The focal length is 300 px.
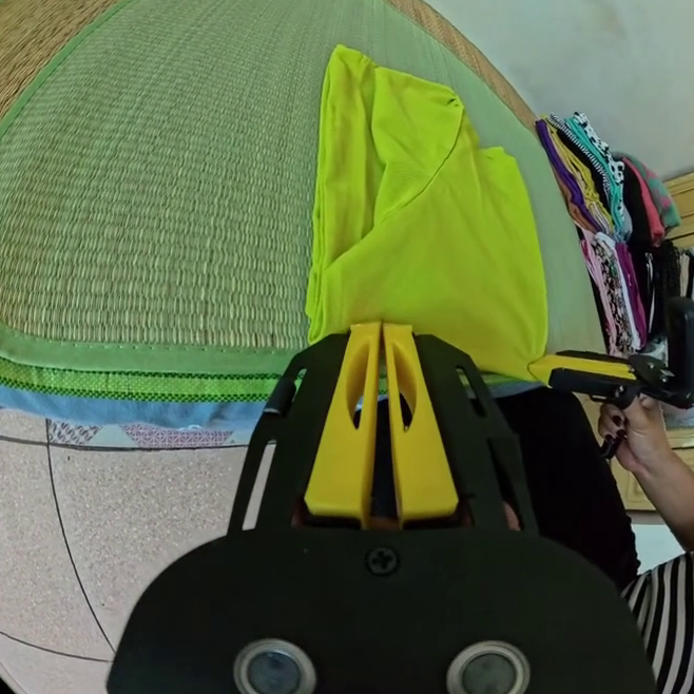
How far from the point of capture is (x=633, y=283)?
2.109 feet

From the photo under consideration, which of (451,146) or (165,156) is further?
(451,146)

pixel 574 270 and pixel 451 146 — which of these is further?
pixel 574 270

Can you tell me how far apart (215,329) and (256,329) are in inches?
0.96

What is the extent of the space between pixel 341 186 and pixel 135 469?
730 mm

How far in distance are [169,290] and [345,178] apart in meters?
0.16

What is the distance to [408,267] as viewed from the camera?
212 millimetres

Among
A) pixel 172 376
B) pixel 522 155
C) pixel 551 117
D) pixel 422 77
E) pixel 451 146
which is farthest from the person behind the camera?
pixel 551 117

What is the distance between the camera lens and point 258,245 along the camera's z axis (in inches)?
7.20

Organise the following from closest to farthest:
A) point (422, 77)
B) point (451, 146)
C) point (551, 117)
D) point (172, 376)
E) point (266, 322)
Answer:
point (172, 376) → point (266, 322) → point (451, 146) → point (422, 77) → point (551, 117)

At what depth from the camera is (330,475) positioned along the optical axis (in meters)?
0.07

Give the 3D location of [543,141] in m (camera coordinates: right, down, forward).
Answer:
(0.670, -0.722, 0.733)

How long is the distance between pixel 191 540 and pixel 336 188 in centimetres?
81.2

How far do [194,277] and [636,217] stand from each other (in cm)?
167.6

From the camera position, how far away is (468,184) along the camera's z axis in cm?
27.3

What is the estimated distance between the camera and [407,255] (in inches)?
8.37

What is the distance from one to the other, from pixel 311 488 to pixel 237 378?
0.364ft

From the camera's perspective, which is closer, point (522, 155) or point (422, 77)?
point (422, 77)

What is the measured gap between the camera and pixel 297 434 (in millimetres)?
80

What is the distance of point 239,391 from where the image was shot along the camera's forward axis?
162mm

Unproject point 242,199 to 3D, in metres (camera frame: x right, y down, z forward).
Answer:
(-0.073, -0.098, 0.180)

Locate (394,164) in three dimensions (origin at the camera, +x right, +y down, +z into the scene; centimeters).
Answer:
(3.9, -16.2, 23.0)

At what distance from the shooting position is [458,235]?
0.25 metres
